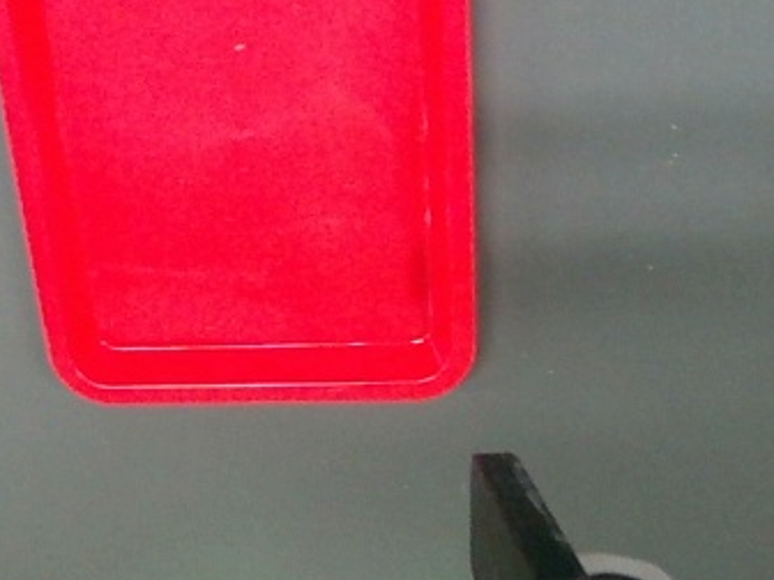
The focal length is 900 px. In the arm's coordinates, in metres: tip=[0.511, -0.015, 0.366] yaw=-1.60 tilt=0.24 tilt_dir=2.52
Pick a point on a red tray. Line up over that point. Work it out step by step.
Red tray: pixel (229, 12)
Going straight down, the gripper lands at: (335, 106)
Offset right in the picture ≈ -0.060 m
Offset up in the picture ≈ 0.054 m
Picture right, in the arm's axes = (cos(yaw), sin(yaw)) = (cos(-1.60), sin(-1.60)) = (-0.029, -1.000)
Picture up, in the arm's axes = (-sin(yaw), cos(yaw)) = (1.000, -0.029)
Move = offset right × picture right + offset up × picture up = -0.060 × (-0.029, -1.000) + 0.054 × (1.000, -0.029) = (0.056, 0.058) m
Target = tip + move = (0.511, -0.015) + (0.056, 0.058) = (0.567, 0.043) m
Distance to move = √(0.056² + 0.058²) = 0.081 m
Lined up to begin with (within 0.02 m)? 0.081 ≥ 0.02, so no
